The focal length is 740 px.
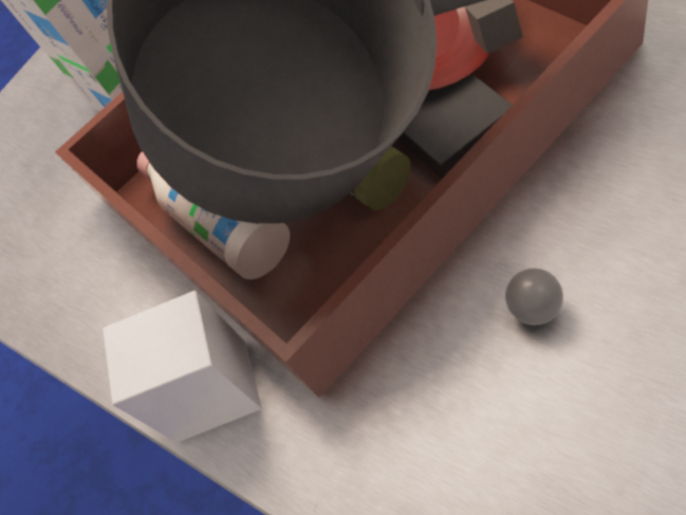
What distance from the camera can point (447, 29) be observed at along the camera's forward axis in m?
0.637

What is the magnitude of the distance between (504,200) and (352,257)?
12.8cm

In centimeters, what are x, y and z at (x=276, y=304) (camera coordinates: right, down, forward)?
(-5.3, 3.7, 58.6)

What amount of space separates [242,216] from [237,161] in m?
0.047

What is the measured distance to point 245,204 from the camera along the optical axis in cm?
48.9

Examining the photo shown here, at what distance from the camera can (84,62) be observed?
64.8 cm

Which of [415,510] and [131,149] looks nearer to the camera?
[415,510]

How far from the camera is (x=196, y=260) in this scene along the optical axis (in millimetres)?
627

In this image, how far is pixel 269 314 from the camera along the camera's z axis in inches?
22.97

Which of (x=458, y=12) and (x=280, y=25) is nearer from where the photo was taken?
(x=280, y=25)

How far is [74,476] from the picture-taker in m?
1.279

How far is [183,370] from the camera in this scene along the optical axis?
0.474 metres

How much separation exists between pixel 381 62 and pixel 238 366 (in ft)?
0.829

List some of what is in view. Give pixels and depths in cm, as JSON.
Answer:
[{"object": "ball", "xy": [534, 296], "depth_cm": 49.5}, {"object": "box", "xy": [180, 368], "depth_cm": 47.6}, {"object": "cube", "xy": [494, 22], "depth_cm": 58.3}]

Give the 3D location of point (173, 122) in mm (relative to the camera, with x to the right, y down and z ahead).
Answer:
(-122, -98, 538)

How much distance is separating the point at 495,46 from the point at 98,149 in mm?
349

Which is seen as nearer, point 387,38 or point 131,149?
point 387,38

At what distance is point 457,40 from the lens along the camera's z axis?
631 mm
